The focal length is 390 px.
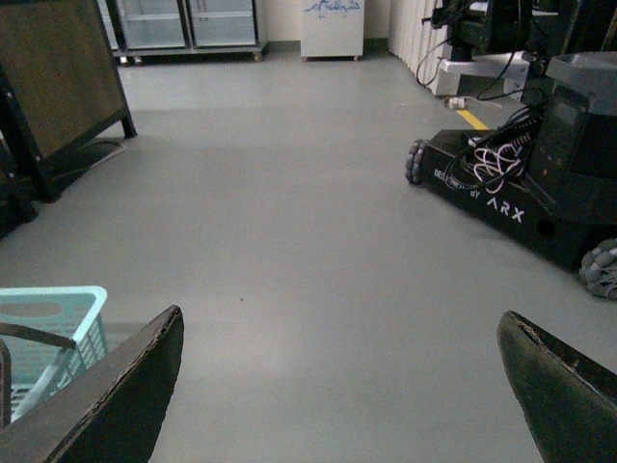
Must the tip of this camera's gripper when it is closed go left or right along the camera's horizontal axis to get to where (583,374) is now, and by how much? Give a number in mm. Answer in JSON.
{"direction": "right", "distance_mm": 45}

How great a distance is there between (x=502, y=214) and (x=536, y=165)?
0.19 metres

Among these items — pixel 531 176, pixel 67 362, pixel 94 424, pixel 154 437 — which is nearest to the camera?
pixel 94 424

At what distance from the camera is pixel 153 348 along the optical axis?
81 millimetres

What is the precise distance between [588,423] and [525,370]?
0.056 feet

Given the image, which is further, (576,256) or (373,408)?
(576,256)

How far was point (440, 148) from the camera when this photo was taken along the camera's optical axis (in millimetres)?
1187

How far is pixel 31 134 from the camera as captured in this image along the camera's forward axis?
1221 mm

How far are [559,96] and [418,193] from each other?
22.15 inches

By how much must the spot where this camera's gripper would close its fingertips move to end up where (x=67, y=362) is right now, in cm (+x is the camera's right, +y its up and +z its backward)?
(-35.8, -16.0, -44.9)

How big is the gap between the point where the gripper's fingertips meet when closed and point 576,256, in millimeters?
991

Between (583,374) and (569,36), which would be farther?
(569,36)

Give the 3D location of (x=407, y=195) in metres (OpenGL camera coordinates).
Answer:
(0.335, 0.139, -1.310)

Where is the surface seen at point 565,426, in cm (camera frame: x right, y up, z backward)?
(5.2, -3.9, -7.7)

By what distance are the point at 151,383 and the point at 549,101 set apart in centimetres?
98.1

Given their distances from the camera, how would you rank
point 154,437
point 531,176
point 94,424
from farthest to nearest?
point 531,176
point 154,437
point 94,424

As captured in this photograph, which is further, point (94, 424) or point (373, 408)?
point (373, 408)

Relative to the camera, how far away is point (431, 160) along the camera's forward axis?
1217 mm

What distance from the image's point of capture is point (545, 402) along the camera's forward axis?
8.2 centimetres

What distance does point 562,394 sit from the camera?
0.253 ft

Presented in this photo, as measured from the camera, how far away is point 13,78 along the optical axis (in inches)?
45.61

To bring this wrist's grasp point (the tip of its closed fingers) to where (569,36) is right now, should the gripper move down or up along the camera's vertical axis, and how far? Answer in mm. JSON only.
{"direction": "up", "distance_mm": 500}

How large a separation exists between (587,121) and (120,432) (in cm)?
91.5

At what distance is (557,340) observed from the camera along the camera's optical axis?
0.09 meters

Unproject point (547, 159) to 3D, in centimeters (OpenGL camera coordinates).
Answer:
(51.8, 16.7, -82.8)

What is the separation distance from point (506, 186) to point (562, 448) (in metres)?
1.03

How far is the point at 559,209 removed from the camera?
2.630ft
